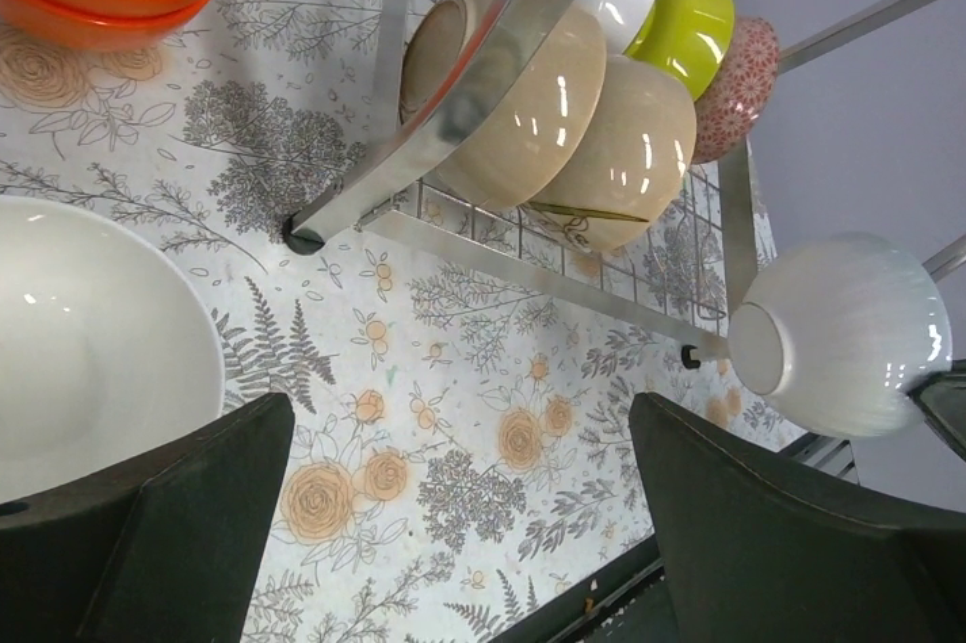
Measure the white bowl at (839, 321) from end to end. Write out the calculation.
Physical size ~ 10.2 cm
Endpoints: (796, 423), (894, 246)
Size in pixels = sqrt((894 - 796)**2 + (423 - 246)**2) = 202 px
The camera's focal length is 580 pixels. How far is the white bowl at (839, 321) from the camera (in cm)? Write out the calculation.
Distance = focal length * physical size / size in pixels = 580 * 10.2 / 202 = 29.3 cm
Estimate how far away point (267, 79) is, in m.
0.321
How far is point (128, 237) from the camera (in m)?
0.205
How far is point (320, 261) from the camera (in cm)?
32.2
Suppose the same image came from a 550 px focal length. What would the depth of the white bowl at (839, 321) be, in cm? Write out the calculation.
Distance = focal length * physical size / size in pixels = 550 * 10.2 / 202 = 27.8 cm
